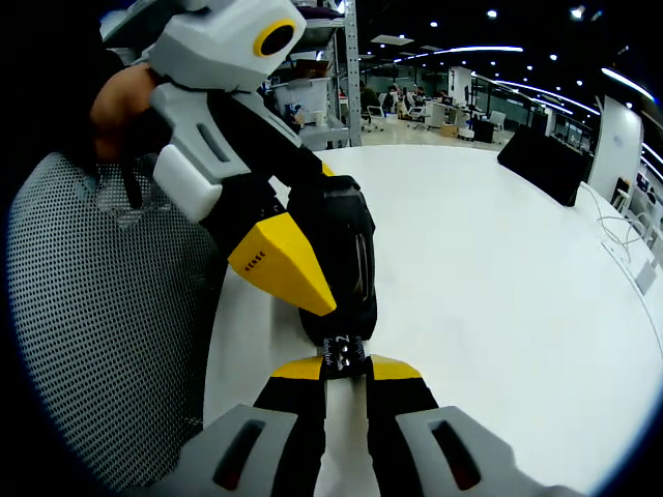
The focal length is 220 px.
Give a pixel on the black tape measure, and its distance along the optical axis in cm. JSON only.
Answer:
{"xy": [344, 354], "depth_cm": 11.4}

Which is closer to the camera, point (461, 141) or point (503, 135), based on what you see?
point (461, 141)

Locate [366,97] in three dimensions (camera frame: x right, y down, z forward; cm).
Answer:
(46.1, -274.7, 312.6)

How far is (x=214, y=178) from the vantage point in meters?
0.067

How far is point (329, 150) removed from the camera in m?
0.454

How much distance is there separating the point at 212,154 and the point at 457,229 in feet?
0.751

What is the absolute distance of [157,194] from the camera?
0.146 metres

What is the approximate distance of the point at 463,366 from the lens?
0.111 meters

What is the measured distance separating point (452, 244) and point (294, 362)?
0.580 feet

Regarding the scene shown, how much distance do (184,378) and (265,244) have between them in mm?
134

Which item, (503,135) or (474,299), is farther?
(503,135)

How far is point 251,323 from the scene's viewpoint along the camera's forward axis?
0.480ft

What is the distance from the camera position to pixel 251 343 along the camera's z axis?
0.135 metres

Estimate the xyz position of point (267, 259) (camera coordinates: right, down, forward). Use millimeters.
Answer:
(-27, 2, 80)

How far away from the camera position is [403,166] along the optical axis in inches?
14.08

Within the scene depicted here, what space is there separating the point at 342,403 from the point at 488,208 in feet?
0.933

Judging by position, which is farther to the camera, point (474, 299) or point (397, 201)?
point (397, 201)

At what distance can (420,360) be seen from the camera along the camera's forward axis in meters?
0.119
